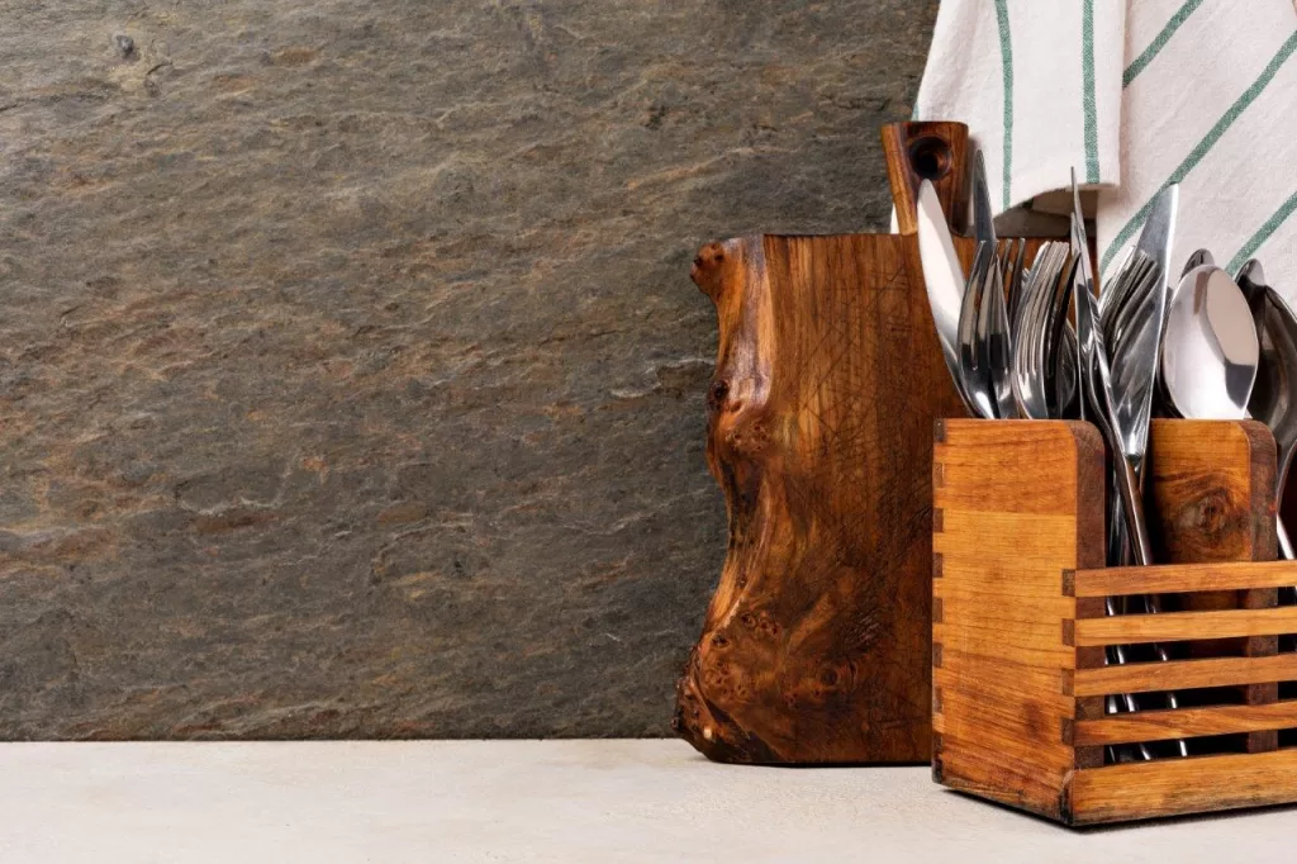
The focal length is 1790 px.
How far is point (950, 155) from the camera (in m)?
0.89
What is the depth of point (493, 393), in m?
0.92
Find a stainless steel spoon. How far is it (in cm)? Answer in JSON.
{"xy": [1208, 347], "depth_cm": 79.0}
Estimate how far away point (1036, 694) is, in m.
0.73
